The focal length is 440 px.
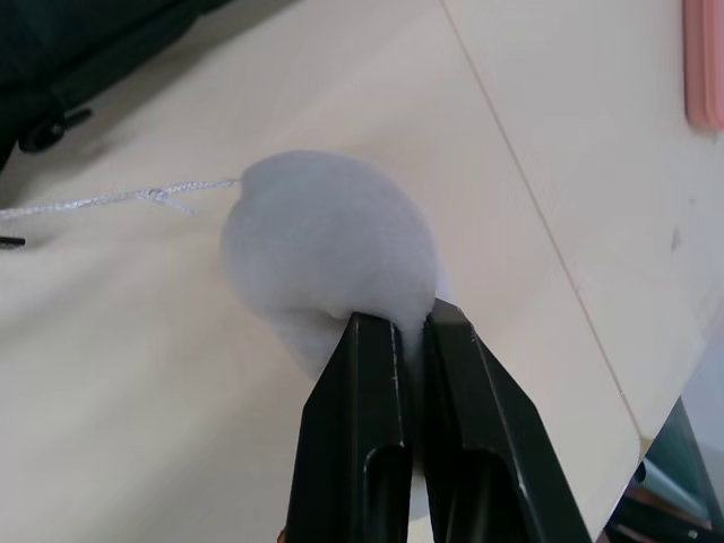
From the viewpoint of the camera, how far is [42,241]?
12.3 cm

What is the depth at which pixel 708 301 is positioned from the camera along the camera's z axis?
38.6cm

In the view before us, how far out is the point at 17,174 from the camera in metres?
0.120

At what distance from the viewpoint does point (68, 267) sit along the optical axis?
0.413 feet

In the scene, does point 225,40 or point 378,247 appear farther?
point 225,40

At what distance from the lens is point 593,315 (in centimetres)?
27.6

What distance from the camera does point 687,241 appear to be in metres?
0.365

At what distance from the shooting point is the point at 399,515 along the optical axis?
62mm

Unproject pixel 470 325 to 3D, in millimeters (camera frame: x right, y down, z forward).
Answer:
(18, 9, 74)

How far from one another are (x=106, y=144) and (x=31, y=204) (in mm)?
27

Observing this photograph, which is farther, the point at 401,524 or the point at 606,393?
the point at 606,393

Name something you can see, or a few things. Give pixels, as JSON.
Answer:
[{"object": "thin cord", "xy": [101, 201]}]

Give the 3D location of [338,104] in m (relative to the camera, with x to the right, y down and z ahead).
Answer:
(-0.010, -0.067, 0.179)

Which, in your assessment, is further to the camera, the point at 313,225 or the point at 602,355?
the point at 602,355

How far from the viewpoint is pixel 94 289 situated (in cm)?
12.9

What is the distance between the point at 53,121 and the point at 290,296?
79 millimetres

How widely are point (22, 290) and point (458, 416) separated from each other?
123 millimetres

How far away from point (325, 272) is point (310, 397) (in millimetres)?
25
